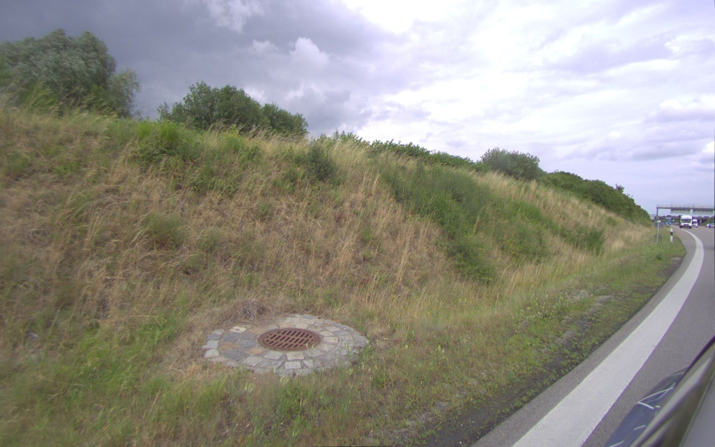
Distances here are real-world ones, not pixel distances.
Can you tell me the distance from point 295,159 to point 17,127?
6.25 metres

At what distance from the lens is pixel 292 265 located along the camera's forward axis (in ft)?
22.9

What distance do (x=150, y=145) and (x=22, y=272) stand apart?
3766 mm

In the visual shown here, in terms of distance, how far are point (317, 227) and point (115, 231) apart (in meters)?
4.08

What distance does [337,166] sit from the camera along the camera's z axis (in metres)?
11.2

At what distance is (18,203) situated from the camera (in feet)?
18.2

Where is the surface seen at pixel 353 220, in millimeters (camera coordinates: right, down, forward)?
(37, 37, 9755)

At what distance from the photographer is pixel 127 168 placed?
736 cm

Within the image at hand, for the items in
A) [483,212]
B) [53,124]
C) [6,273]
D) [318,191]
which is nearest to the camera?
[6,273]

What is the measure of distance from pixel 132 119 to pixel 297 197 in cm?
424

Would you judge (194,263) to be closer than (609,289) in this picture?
Yes

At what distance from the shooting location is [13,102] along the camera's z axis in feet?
26.1

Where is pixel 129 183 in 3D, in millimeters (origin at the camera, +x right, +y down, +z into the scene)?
(-4291, -663, 7094)

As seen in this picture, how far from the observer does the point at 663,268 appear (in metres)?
11.8

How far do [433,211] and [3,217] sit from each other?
1062 centimetres

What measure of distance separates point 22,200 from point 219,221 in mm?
2932

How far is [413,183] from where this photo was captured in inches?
557

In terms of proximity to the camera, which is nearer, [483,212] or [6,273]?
[6,273]

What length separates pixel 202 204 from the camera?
24.4ft

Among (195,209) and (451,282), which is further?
(451,282)

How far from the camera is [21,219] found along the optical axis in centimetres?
534

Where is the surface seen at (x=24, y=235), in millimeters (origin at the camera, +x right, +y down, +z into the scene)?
(-4631, 216, 5208)

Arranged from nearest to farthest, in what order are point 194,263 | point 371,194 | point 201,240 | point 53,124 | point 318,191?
point 194,263, point 201,240, point 53,124, point 318,191, point 371,194
